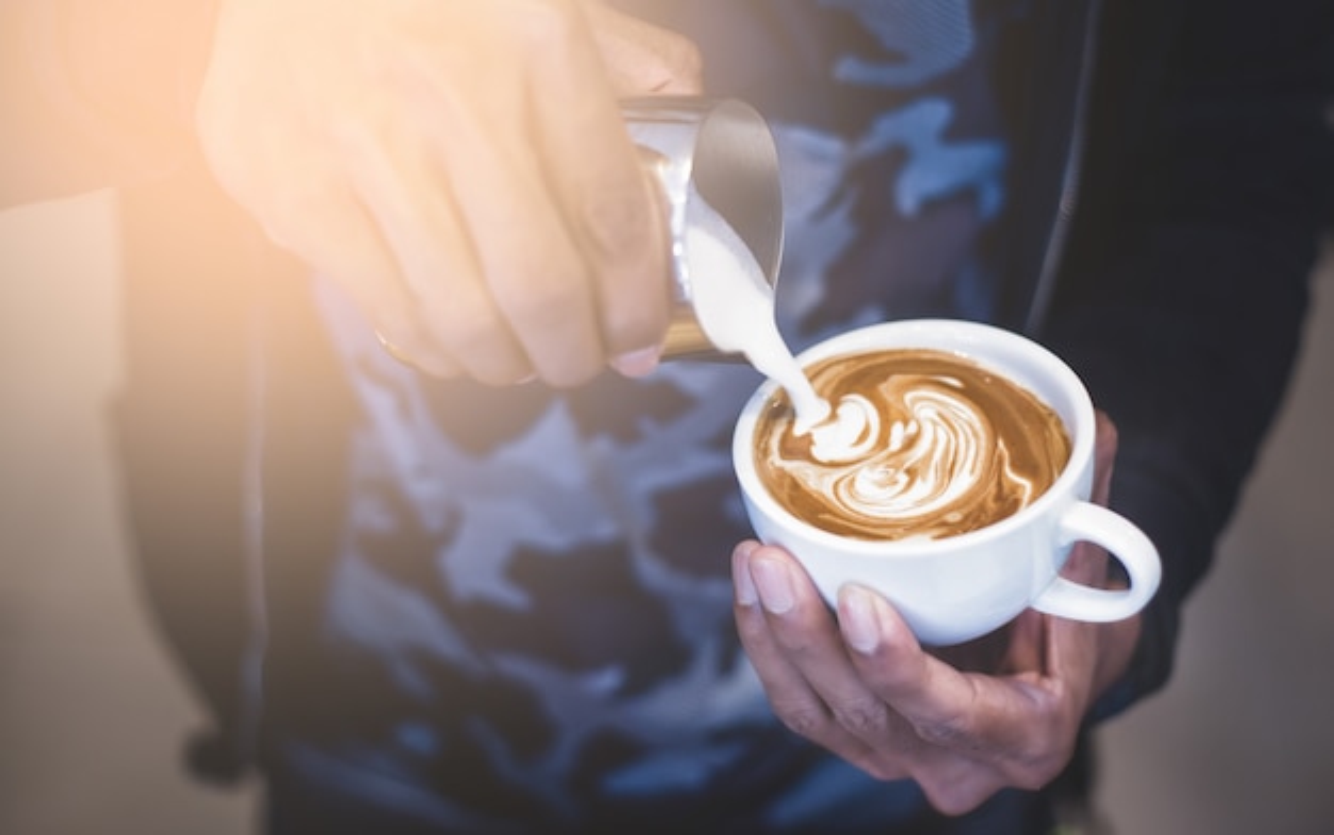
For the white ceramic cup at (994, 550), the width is 4 inches.
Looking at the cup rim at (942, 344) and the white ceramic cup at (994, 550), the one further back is the cup rim.
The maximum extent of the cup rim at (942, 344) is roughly 4 inches.
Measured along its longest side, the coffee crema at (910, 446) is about 3 inches.
